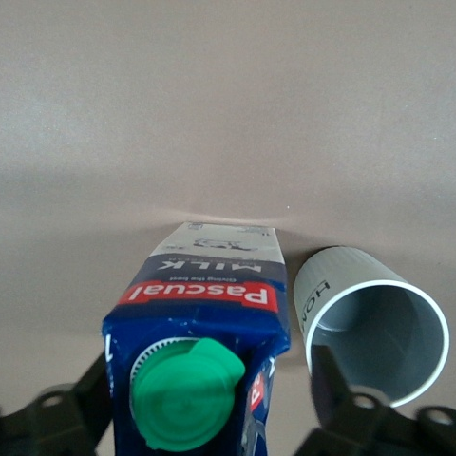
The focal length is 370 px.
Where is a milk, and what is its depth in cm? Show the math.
Position in the image: (201, 323)
Opposite edges: (104, 339), (290, 339)
Apparent span = 290 - 104 = 186 px
Actual span ≈ 5.9 cm
Distance = focal length · actual span / apparent span = 370 · 5.9 / 186 = 11.7 cm
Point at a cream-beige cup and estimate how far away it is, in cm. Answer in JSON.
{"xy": [376, 327], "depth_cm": 28.4}
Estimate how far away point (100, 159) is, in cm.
28.9
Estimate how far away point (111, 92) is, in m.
0.279
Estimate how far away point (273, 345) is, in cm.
11.4
